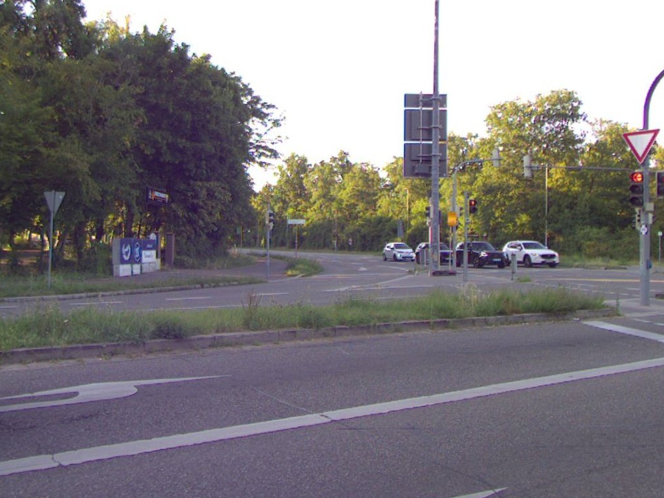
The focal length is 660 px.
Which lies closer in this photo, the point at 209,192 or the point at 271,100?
the point at 209,192

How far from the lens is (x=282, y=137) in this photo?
231ft

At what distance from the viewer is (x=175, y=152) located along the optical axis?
36483 millimetres

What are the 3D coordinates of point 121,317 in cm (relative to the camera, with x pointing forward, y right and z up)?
(823, -273, -86)

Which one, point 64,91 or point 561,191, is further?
point 561,191

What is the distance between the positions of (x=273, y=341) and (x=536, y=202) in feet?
240

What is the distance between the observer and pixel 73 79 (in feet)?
84.9

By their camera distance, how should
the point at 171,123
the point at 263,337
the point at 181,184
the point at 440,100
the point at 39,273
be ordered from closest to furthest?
the point at 263,337 < the point at 39,273 < the point at 440,100 < the point at 181,184 < the point at 171,123

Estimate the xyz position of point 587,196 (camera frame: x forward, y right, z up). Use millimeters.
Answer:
(75020, 26796, 5497)

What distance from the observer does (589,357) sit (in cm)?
849

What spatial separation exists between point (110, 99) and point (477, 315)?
22.8m

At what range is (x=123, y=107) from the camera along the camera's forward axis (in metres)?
30.5

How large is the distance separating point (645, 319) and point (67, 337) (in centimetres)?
1012

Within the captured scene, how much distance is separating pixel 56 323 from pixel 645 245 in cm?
6751

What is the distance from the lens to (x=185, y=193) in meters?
37.2

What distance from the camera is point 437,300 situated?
1158cm

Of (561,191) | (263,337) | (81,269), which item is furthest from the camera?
(561,191)

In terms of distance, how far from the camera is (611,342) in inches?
388

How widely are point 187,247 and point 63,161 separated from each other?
1670cm

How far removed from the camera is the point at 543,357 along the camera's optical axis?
27.6 ft

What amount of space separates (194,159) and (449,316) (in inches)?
1139

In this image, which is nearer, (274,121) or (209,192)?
(209,192)

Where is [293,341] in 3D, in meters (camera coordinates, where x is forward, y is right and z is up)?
(8.83, -0.55, -1.18)
